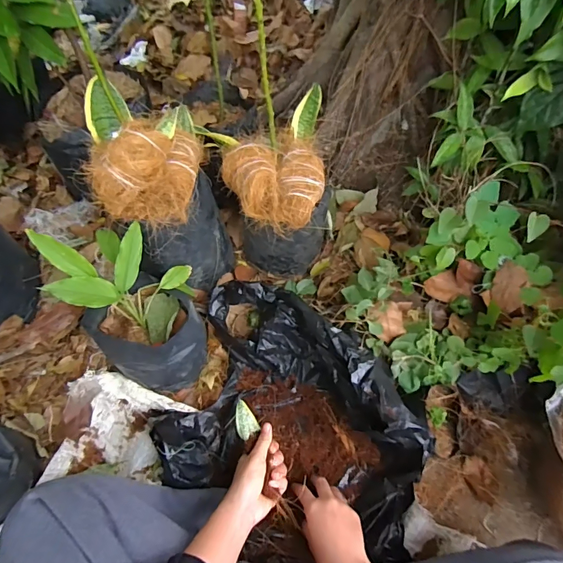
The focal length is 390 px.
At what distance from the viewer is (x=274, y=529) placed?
56.0 centimetres

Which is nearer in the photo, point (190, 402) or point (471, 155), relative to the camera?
point (471, 155)

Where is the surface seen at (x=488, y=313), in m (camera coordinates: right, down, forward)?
(0.312, 0.048, 0.601)

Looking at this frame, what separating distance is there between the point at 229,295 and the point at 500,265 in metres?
0.451

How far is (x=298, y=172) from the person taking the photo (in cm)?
64.5

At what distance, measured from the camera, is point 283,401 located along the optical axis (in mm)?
679

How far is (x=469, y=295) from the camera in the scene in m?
0.642

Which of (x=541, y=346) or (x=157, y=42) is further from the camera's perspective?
(x=157, y=42)

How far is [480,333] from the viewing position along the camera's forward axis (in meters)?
0.607

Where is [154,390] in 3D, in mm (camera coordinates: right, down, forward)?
(-217, 184, 665)

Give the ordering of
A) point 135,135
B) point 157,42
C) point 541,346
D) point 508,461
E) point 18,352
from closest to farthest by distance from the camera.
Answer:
point 541,346 → point 135,135 → point 508,461 → point 18,352 → point 157,42

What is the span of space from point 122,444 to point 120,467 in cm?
3.6

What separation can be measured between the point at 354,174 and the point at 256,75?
1.521 feet

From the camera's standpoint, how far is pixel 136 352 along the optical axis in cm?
59.3

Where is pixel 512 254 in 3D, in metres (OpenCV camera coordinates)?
(0.360, -0.043, 0.623)

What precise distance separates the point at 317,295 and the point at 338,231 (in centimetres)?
14.9

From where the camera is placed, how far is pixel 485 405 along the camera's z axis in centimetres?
64.8

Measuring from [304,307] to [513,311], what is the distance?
1.061 feet

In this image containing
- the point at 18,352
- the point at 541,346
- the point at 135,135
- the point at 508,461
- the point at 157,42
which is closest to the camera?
the point at 541,346

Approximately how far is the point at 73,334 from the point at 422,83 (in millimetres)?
820

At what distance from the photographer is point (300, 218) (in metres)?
0.633

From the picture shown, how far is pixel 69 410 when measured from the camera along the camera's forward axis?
659 mm
